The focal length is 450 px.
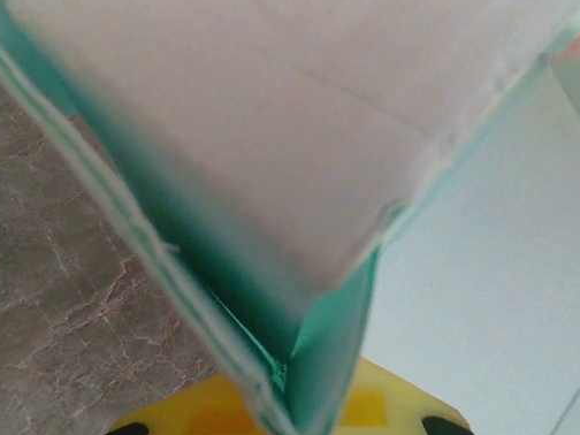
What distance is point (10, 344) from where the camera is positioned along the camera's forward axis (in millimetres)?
167

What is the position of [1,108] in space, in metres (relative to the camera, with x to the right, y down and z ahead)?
(-0.111, -0.042, 0.169)

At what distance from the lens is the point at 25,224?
173mm

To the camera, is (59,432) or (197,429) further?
(59,432)

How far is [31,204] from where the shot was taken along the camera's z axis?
17.4 centimetres

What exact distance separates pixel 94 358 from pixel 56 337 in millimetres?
18

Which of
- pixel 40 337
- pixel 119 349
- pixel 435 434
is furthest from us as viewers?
pixel 119 349

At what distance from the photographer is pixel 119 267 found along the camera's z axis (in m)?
0.197

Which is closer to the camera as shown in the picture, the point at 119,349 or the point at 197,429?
the point at 197,429

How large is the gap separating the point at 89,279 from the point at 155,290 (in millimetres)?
31

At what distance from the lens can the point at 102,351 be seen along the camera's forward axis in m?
0.191

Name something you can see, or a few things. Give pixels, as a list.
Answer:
- folded card [264, 152]

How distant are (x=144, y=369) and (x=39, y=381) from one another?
4.3 cm

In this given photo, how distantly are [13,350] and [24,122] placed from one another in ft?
0.287

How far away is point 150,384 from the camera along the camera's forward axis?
20.4 cm

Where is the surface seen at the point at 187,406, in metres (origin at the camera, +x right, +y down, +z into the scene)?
(-0.016, 0.029, 0.070)

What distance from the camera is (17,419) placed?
16.8 cm

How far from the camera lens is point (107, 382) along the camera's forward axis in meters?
0.191
